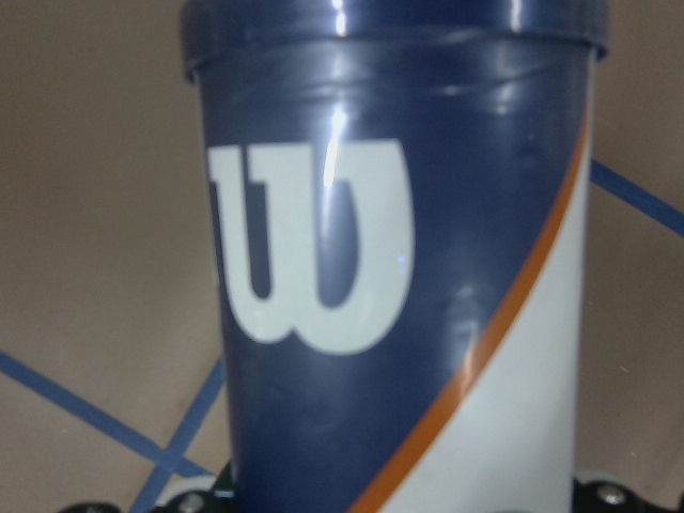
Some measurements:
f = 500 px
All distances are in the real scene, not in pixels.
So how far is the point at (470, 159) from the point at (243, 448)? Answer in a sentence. The distance is about 7.2 centimeters.
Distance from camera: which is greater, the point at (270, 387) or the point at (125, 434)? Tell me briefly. The point at (125, 434), I'd say.
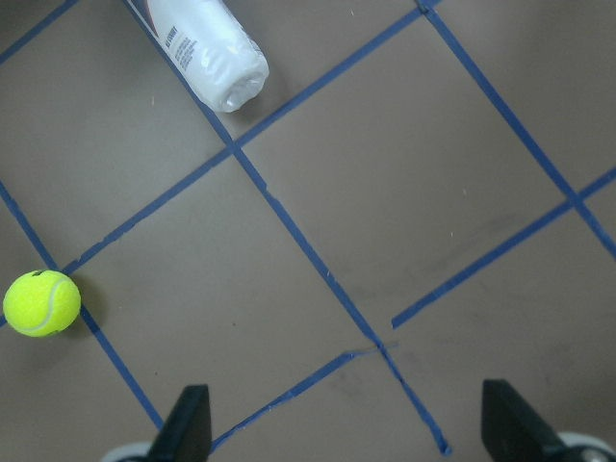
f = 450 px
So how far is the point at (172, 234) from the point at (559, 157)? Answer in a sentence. The distance is about 39.7 centimeters.
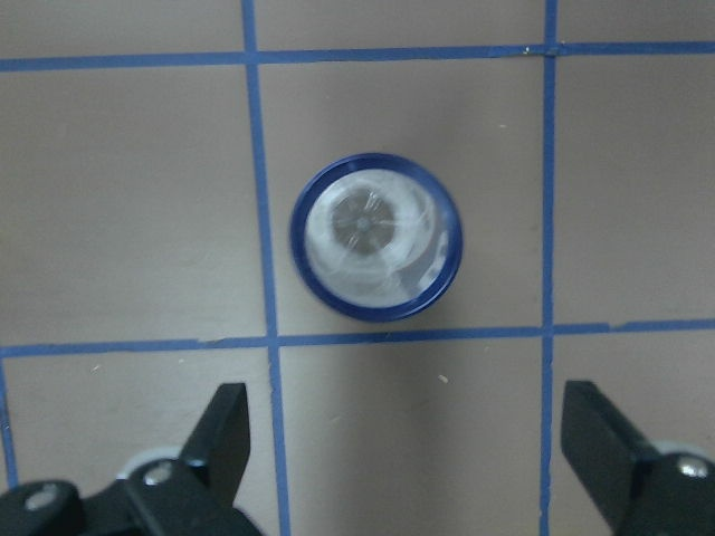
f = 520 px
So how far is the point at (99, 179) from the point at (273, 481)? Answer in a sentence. The distance is about 30.3 centimeters.
